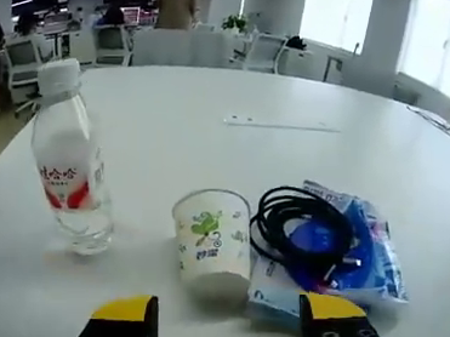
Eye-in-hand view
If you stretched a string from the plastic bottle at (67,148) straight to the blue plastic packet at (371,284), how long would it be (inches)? 10.8
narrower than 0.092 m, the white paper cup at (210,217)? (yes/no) yes
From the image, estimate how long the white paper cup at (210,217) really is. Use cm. 9.3
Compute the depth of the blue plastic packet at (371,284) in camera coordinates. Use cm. 19.6
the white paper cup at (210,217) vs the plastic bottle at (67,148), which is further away white paper cup
